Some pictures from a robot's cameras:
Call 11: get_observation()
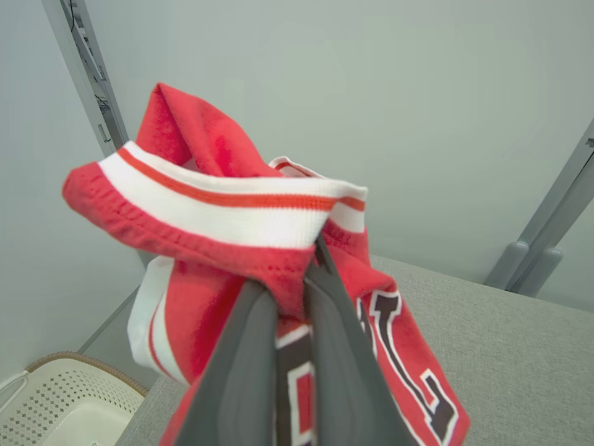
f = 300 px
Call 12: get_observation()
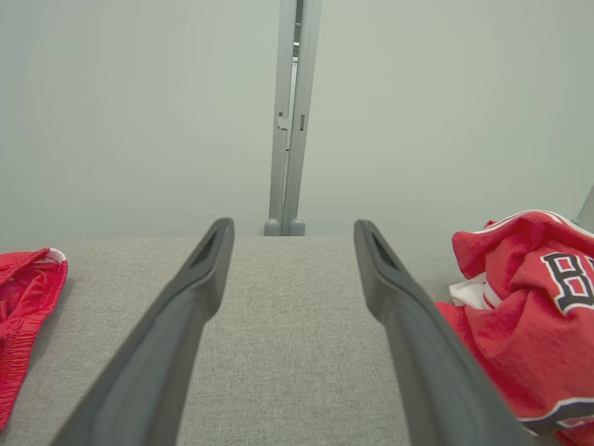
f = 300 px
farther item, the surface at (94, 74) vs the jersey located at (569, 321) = surface at (94, 74)
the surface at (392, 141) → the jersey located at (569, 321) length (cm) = 61
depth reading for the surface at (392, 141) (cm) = 73
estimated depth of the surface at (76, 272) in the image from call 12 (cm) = 32
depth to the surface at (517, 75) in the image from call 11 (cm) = 46
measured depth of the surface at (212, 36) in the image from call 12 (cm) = 56
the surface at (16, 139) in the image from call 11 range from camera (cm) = 39
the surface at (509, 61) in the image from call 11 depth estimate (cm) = 45
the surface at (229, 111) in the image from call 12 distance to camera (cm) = 63
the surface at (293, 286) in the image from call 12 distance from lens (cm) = 33
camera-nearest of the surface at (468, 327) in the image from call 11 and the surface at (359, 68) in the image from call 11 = surface at (468, 327) in the image from call 11
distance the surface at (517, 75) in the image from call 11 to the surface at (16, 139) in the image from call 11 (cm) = 75
